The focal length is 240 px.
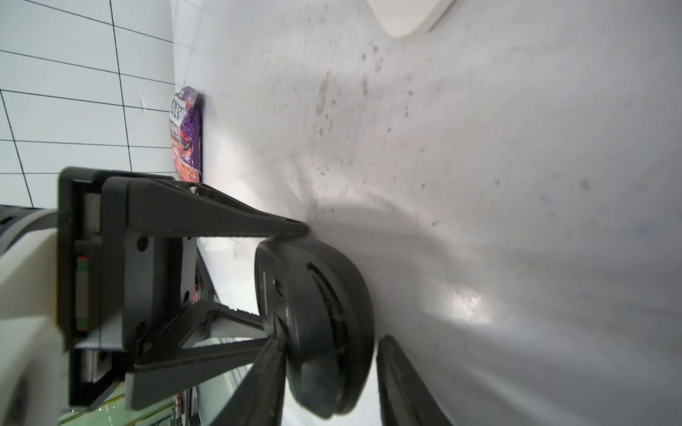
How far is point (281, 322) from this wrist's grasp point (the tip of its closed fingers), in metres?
0.024

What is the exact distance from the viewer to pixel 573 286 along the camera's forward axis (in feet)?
0.185

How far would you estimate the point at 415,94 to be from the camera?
8.4 cm

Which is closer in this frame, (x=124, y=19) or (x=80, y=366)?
(x=80, y=366)

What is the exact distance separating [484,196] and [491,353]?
44mm

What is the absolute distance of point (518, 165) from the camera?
0.063 meters

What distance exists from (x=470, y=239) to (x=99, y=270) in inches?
5.50

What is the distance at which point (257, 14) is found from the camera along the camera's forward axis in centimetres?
17.7

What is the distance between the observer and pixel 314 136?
0.433 ft

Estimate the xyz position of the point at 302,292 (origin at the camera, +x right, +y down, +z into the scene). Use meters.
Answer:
(-0.012, 0.029, 0.093)

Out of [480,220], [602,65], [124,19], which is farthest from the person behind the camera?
[124,19]

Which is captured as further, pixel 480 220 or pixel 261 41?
pixel 261 41

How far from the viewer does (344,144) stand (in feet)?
0.374

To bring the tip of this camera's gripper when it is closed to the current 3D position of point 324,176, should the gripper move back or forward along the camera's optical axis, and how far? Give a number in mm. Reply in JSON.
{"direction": "forward", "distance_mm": 33}

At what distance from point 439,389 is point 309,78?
14.6cm

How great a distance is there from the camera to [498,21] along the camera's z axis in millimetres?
63

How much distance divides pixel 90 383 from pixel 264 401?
103 mm

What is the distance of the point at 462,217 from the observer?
7.5 cm

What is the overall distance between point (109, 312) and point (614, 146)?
0.166 m

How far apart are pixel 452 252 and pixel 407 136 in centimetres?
4.1

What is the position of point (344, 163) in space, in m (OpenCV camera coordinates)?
(0.006, -0.022, 0.115)

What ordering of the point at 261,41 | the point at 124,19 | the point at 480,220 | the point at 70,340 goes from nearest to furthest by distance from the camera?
1. the point at 480,220
2. the point at 70,340
3. the point at 261,41
4. the point at 124,19

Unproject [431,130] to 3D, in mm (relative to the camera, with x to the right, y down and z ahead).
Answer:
(33, -26, 80)

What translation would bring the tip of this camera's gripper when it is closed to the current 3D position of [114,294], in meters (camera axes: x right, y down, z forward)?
(-0.090, -0.019, 0.003)

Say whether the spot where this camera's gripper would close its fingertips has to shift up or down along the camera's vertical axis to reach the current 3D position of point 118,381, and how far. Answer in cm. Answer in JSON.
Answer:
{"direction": "down", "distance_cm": 2.2}

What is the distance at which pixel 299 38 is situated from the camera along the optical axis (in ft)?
0.447

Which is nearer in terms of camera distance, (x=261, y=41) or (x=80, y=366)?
(x=80, y=366)
